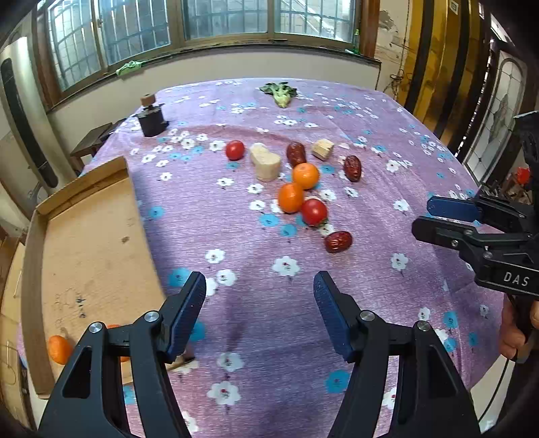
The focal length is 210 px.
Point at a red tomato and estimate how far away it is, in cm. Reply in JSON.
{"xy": [313, 209], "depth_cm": 21.5}
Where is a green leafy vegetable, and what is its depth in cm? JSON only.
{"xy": [283, 93], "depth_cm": 45.4}
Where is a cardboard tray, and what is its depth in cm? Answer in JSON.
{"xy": [88, 270], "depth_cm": 18.0}
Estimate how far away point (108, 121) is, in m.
1.195
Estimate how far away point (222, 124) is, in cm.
35.3
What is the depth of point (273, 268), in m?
0.200
